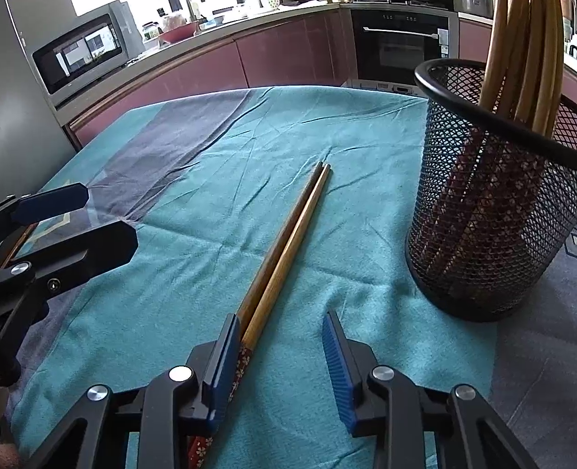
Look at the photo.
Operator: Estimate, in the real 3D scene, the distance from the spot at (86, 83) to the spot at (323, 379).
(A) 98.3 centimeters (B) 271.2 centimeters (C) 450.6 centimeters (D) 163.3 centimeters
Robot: A
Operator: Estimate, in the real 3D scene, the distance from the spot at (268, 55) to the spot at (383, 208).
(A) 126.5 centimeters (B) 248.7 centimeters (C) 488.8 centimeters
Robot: A
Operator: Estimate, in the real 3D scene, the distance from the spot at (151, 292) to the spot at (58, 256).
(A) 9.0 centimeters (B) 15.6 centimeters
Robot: A
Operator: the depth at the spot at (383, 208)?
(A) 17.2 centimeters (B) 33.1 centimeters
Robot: A
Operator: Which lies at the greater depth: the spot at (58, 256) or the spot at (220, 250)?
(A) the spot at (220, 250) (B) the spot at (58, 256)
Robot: A
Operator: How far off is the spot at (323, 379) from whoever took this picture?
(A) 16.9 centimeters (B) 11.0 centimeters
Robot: B
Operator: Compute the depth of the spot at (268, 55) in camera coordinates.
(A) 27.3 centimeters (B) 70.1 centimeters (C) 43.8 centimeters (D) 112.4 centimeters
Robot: D
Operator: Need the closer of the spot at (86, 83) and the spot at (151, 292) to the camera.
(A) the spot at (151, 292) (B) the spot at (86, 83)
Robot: A
